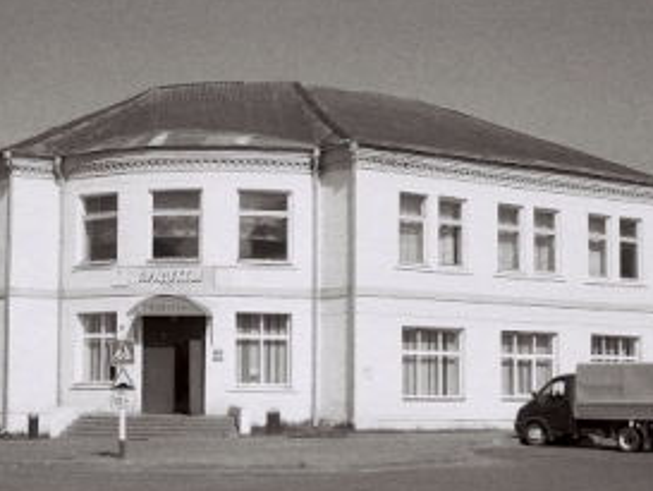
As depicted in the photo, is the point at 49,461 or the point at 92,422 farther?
the point at 92,422

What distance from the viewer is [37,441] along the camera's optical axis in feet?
108

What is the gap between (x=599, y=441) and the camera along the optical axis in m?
32.8

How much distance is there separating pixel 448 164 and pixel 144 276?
9.62 m

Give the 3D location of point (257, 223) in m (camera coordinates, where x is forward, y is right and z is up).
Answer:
(36.64, -2.02, 0.62)

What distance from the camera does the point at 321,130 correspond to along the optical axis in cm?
3869

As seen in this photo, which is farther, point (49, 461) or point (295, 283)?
point (295, 283)

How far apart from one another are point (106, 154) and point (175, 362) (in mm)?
6407

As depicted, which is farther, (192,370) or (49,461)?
(192,370)

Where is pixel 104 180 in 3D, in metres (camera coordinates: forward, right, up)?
(37.01, -6.55, 1.90)

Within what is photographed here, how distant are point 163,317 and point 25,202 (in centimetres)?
560

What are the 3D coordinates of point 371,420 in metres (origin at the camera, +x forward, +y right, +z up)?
(35.56, 1.26, -4.90)

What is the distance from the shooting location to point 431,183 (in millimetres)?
37848

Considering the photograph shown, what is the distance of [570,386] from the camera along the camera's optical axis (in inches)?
1243

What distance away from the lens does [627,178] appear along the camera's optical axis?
42271 mm

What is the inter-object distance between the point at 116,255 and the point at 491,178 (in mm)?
11661

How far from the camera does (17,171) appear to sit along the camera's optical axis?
123 ft

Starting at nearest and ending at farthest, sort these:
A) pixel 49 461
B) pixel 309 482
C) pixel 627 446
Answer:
pixel 309 482
pixel 49 461
pixel 627 446

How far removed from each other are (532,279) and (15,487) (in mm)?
23143

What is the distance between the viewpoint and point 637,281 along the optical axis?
42543 millimetres

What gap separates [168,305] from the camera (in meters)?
35.4

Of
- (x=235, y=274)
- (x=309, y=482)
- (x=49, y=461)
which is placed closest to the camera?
(x=309, y=482)

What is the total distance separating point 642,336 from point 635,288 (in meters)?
1.60
